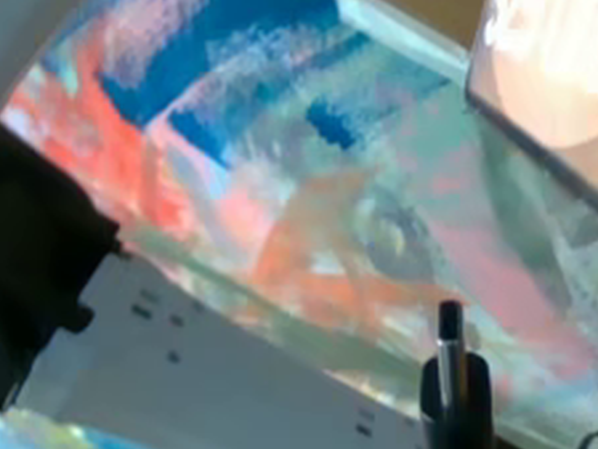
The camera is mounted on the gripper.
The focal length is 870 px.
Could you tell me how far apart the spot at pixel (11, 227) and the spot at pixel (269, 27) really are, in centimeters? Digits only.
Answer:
60.4
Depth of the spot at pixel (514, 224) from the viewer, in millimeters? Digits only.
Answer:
974
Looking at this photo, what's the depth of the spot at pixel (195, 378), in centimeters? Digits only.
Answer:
35.5
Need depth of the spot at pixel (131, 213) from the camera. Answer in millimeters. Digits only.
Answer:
1111
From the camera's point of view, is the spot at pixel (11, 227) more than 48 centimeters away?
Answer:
no
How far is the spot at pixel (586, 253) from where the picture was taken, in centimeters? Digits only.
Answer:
97.0
